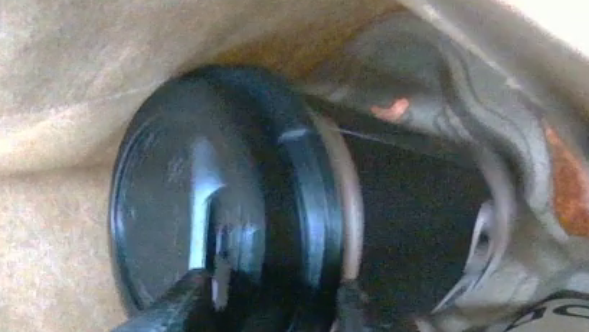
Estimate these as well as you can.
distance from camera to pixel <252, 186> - 138 mm
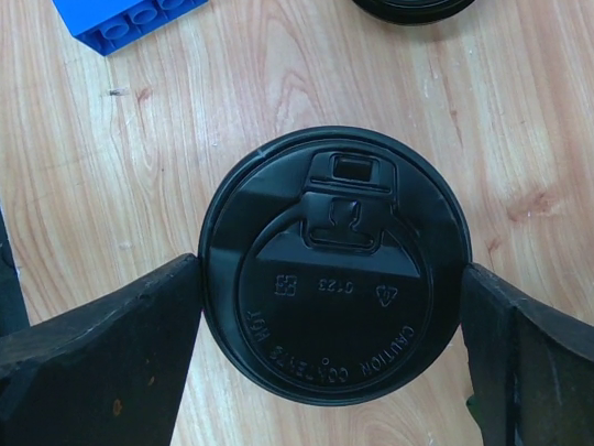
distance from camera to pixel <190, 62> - 259 mm
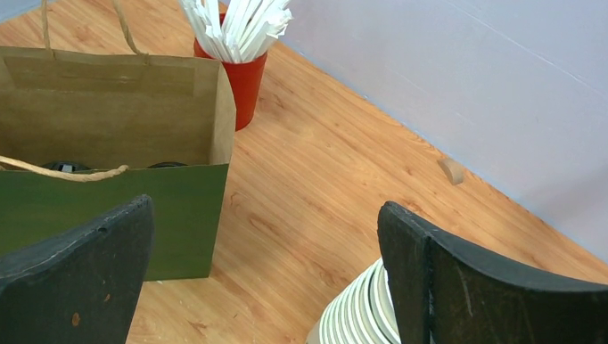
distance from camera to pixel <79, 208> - 291 mm
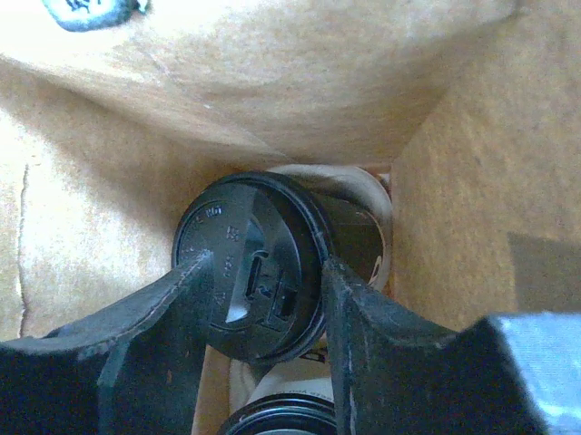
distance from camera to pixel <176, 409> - 98 mm
